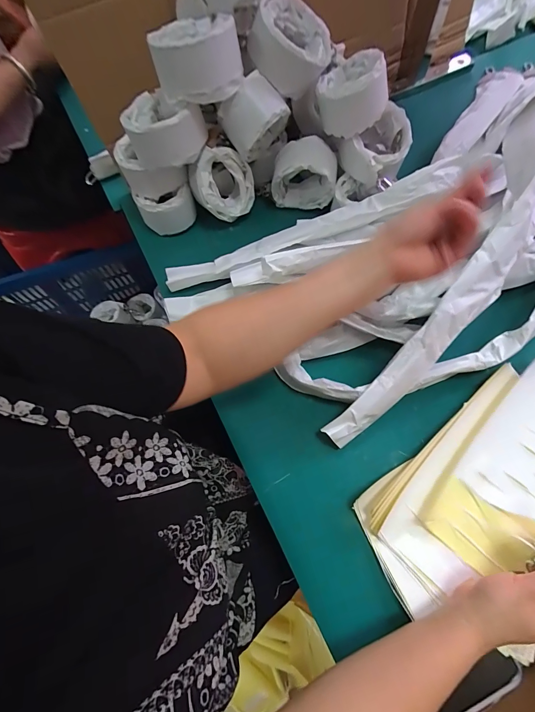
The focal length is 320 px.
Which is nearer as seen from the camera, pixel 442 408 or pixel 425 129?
pixel 442 408

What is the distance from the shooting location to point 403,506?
0.364 meters

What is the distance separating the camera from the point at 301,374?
0.413m

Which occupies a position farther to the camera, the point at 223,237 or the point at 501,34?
the point at 501,34

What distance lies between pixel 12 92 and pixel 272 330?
883mm

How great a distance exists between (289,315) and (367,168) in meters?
0.309

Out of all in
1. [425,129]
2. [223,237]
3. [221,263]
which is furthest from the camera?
[425,129]

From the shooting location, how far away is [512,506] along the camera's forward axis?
34.3cm

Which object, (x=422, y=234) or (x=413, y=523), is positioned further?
(x=413, y=523)

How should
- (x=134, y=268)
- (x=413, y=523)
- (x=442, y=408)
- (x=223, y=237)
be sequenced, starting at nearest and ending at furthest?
(x=413, y=523) → (x=442, y=408) → (x=223, y=237) → (x=134, y=268)

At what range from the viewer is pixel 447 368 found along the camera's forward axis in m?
0.405

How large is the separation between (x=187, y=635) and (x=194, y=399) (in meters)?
0.192

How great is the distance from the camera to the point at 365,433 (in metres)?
0.411

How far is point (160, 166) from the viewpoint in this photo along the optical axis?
46.7 centimetres

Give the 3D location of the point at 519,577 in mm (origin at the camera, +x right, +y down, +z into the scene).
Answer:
(240, 211, 277)

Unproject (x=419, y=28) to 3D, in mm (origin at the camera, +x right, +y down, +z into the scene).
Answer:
(275, -582, 618)

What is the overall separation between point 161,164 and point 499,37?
32.61 inches

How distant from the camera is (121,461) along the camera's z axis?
0.222 meters

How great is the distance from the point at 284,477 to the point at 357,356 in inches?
7.68

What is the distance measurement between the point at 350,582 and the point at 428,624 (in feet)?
0.271

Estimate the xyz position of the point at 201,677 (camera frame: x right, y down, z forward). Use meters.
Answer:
(-0.042, 0.208, 0.194)

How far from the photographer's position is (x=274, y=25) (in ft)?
1.393

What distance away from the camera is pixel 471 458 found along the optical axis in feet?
1.208
